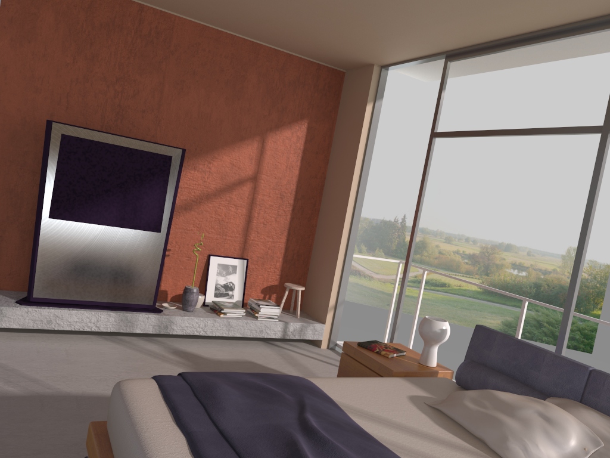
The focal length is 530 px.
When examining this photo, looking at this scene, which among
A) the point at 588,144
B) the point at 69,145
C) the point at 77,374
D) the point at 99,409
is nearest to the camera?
the point at 99,409

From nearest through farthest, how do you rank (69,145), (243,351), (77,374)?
(77,374), (69,145), (243,351)

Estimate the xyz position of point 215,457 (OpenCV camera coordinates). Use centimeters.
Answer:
(-33, 84, 195)

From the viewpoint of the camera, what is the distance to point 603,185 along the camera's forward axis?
20834 mm

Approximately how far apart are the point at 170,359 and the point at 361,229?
18417 millimetres

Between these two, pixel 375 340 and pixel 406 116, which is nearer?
pixel 375 340

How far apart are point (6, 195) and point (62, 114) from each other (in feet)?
2.89

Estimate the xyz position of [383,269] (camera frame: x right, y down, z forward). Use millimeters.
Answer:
(3336, 1738, 22500)

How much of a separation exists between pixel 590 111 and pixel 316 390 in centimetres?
2197

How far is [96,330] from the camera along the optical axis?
15.4 ft

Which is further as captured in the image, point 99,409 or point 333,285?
point 333,285

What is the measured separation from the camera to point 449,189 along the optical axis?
21934 mm

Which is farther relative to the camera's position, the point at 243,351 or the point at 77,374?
the point at 243,351

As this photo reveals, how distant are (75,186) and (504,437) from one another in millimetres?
3866

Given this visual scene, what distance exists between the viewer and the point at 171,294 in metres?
5.57

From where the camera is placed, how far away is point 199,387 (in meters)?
2.54

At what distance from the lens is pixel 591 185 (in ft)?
11.4

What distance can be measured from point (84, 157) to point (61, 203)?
447 mm

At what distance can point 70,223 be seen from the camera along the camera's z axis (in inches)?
181

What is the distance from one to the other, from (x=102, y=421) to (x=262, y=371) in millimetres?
2220

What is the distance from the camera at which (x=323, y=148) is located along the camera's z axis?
20.3ft

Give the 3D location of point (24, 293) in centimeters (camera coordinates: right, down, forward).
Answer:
(-257, 59, 484)

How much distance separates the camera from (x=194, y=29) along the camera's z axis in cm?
532
